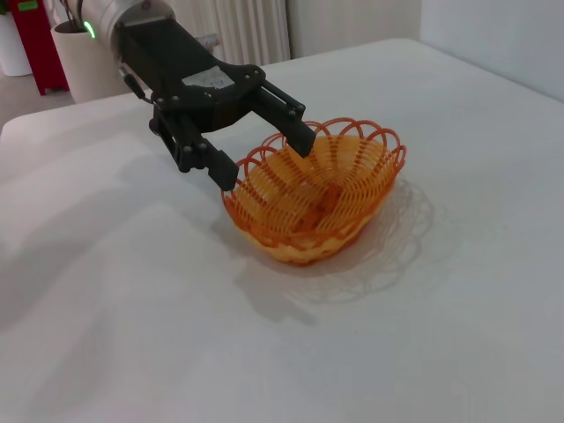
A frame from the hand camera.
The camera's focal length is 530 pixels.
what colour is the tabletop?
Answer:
White
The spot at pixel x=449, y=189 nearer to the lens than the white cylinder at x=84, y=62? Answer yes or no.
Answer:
yes
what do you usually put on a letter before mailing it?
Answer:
A postage stamp
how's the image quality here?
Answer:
It's evenly lit but a bit soft, with low fine detail.
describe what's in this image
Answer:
A black two-fingered robot gripper is reaching over an orange woven basket with a looped rim on a white table.
